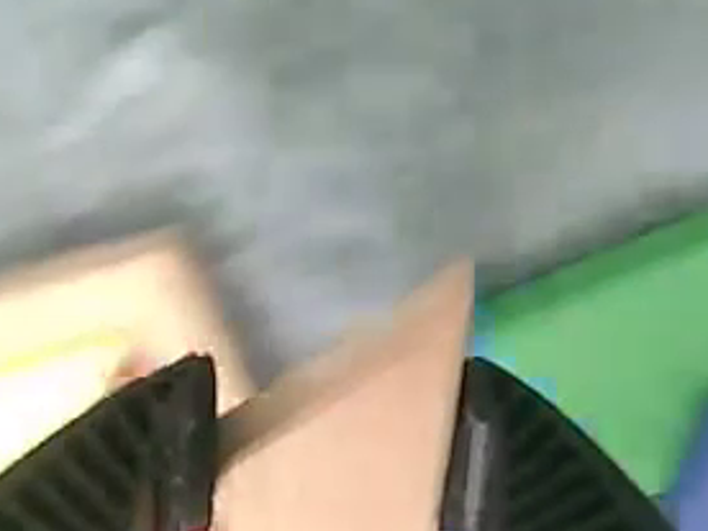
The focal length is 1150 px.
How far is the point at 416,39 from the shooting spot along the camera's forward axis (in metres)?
0.144

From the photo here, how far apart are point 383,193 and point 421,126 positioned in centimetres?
1.1

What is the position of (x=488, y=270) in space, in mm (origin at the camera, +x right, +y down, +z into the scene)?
(18, 1, 159)

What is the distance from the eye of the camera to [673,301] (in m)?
0.154

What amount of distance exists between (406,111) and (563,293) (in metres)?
0.033

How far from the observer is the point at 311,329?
16.4cm

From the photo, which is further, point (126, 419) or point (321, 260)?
point (321, 260)

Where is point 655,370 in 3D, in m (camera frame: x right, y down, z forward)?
(0.041, 0.014, 0.159)

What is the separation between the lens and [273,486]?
0.120m

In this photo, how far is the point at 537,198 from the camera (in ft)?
0.505

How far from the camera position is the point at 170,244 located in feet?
0.513

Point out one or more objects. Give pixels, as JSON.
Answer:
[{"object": "pale triangle", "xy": [360, 496]}]

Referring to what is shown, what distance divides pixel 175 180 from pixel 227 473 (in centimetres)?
4.9

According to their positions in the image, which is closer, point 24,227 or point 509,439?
point 509,439

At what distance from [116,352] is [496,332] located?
5.2 centimetres

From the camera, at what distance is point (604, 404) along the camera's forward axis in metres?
0.162

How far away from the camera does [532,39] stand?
144 mm
